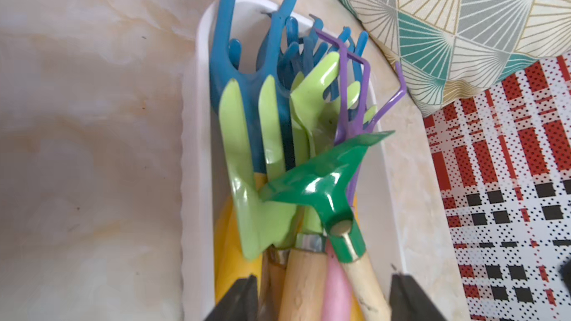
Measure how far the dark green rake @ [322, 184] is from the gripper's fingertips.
roughly 5.6 cm
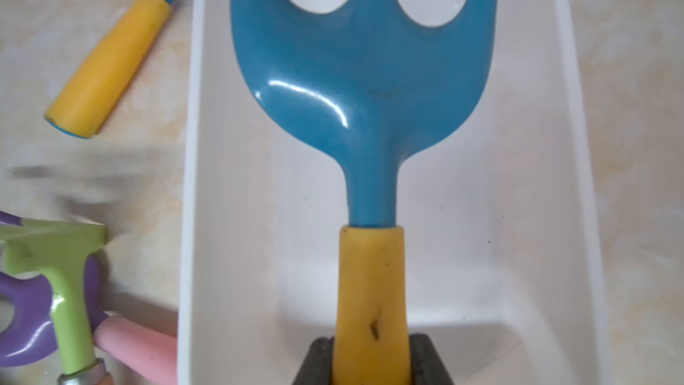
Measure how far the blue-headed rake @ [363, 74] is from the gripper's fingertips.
roughly 8.2 cm
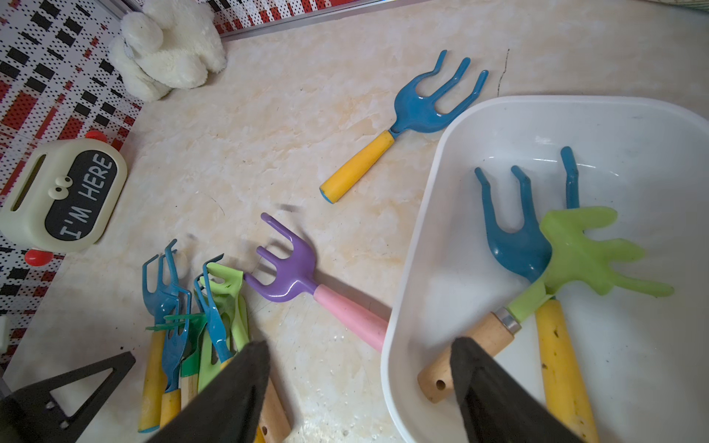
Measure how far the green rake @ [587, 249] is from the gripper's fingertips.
roughly 18.2 cm
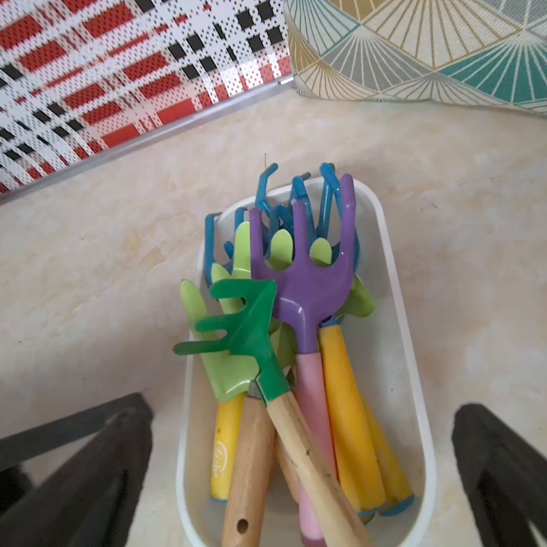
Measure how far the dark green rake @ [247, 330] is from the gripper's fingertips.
roughly 13.1 cm
